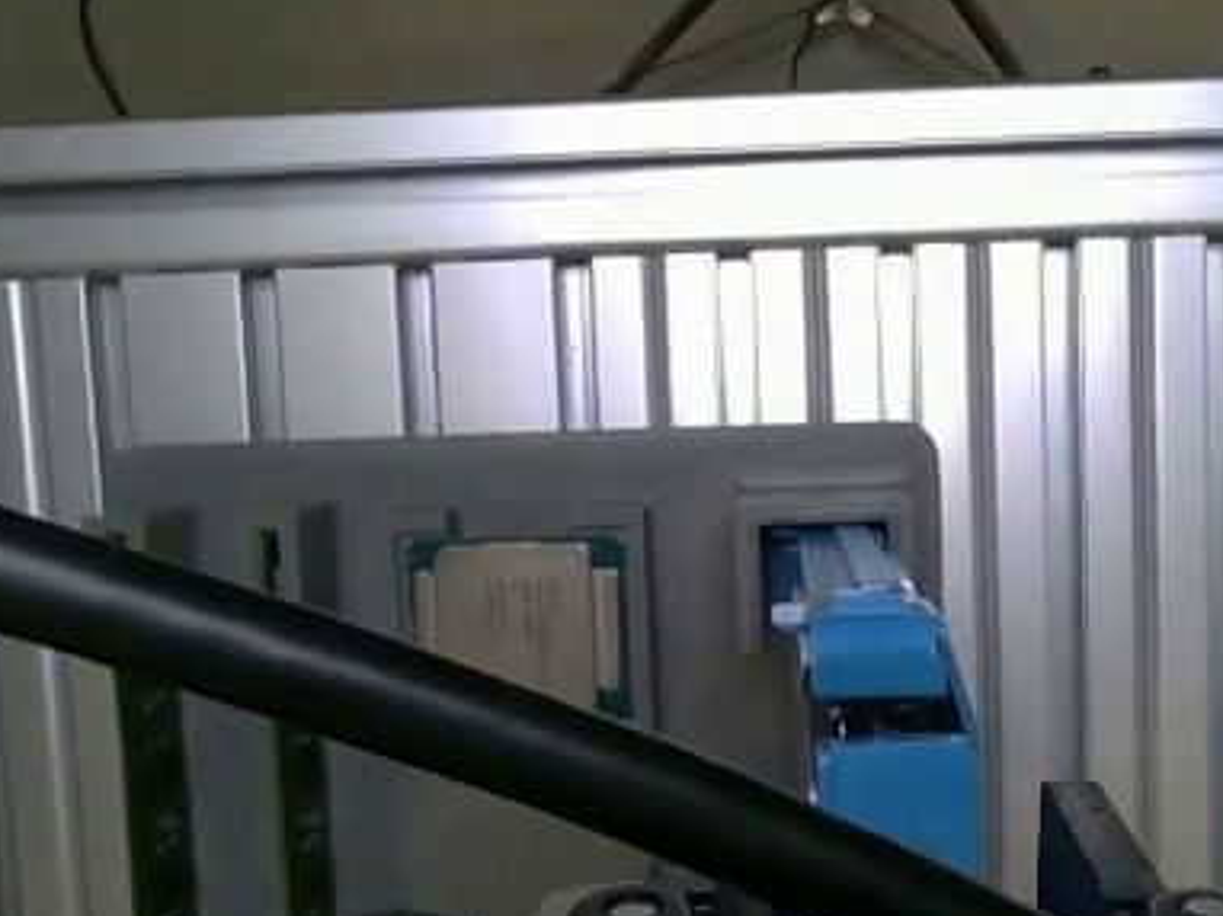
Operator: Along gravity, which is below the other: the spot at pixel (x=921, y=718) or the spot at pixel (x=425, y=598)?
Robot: the spot at pixel (x=425, y=598)
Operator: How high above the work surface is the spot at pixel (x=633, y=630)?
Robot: roughly 1.9 centimeters
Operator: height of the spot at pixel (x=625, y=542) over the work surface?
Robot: roughly 1.8 centimeters
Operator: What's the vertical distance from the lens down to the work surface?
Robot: roughly 31.5 centimeters
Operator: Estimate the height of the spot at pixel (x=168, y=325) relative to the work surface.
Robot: roughly 0.0 centimeters
